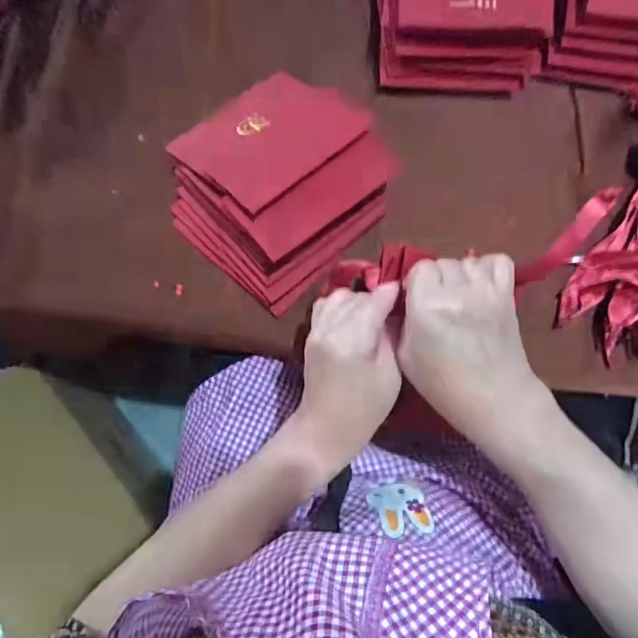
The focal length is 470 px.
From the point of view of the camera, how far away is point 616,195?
17.34 inches

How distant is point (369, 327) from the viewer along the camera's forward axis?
32.0 centimetres

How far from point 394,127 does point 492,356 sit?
1.405 feet

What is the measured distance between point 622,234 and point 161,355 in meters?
0.733

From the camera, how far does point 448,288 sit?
0.986 ft

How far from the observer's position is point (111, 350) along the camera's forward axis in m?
0.813

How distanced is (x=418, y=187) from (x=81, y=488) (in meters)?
0.822

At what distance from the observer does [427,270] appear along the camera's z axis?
0.310 metres

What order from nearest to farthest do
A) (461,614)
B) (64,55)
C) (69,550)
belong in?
(461,614) → (64,55) → (69,550)

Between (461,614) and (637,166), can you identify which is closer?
(461,614)

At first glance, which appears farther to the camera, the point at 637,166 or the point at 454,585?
the point at 637,166

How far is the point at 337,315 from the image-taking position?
32.8cm

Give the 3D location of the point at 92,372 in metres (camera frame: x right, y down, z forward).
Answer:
(-0.382, 0.090, 0.797)

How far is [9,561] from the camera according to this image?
2.588 ft

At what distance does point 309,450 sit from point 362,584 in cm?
9.1

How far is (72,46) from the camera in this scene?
51.1cm

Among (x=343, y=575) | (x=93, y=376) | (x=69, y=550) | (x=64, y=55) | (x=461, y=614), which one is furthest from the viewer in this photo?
(x=69, y=550)

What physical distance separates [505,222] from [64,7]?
0.569 m

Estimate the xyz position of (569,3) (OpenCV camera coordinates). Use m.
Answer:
(0.248, -0.312, 0.469)

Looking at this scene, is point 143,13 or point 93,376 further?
point 93,376

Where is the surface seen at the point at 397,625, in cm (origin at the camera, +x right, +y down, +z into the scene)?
(3.7, 14.5, 22.3)

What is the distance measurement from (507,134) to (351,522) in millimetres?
471

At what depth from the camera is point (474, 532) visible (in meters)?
0.352
